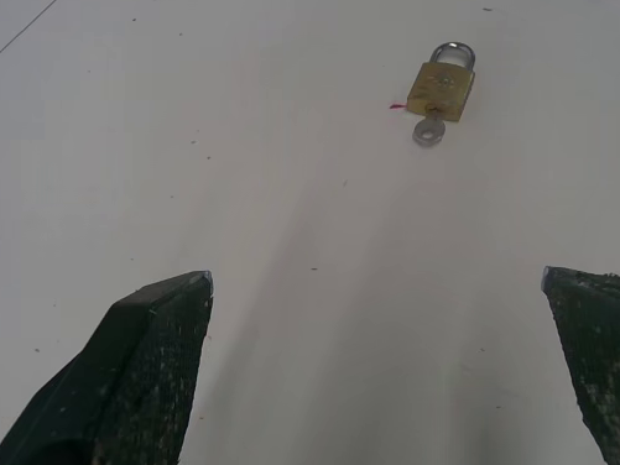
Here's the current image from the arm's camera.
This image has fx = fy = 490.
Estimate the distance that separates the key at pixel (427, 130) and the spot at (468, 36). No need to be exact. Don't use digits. six centimetres
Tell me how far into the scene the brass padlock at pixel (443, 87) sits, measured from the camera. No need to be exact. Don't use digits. twenty-one centimetres
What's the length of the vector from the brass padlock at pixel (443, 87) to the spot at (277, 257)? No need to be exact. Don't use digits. ten centimetres
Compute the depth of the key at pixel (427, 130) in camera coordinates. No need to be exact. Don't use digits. twenty centimetres
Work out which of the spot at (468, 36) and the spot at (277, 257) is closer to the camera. the spot at (277, 257)
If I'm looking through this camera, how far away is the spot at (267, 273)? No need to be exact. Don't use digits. nineteen centimetres
